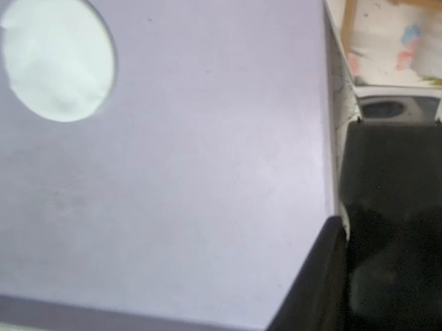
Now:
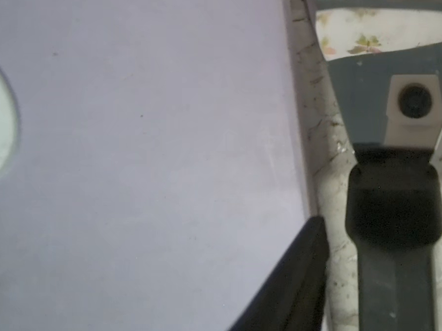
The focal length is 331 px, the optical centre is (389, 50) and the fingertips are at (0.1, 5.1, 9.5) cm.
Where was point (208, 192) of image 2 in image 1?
[253, 136]
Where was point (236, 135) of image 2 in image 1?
[278, 91]
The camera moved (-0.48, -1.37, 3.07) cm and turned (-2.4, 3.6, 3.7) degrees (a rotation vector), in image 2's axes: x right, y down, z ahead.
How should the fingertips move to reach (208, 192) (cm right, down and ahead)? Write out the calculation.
Match in image 1: (253, 136)
Lens distortion: small
Without the rotation = (253, 136) rotated by (2.4, -3.6, -3.7) degrees = (235, 133)
Shift in y = 133 - 192 = -59 px
Pixels from centre = 133 - 50 = 83 px
Depth = (focal length * move down - pixels from centre * move ahead) / shift = (331 * (-1.37) - 83 * 3.07) / (-59) = (-453.47 - 254.81) / (-59) = -708.28 / (-59) = 12.0 cm
Right of the camera: about -6.6 cm
Down from the camera: about 4.8 cm
Offset = (right, down, depth) - fingertips = (-6.6, 4.8, 12.0) - (0.1, 5.1, 9.5) = (-6.7, -0.3, 2.5) cm
Would the fingertips close on that exact spot? no
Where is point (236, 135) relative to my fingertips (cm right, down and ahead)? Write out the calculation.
Match in image 1: (278, 91)
Lens distortion: small
Without the rotation = (278, 91) rotated by (2.4, -3.6, -3.7) degrees = (257, 86)
Shift in y = 86 - 135 = -49 px
Pixels from centre = 86 - 50 = 36 px
Depth = (focal length * move down - pixels from centre * move ahead) / shift = (331 * (-1.37) - 36 * 3.07) / (-49) = (-453.47 - 110.52) / (-49) = -563.99 / (-49) = 11.5 cm
Right of the camera: about -5.3 cm
Down from the camera: about 2.8 cm
Offset = (right, down, depth) - fingertips = (-5.3, 2.8, 11.5) - (0.1, 5.1, 9.5) = (-5.4, -2.3, 2.0) cm
Would the fingertips close on that exact spot? no
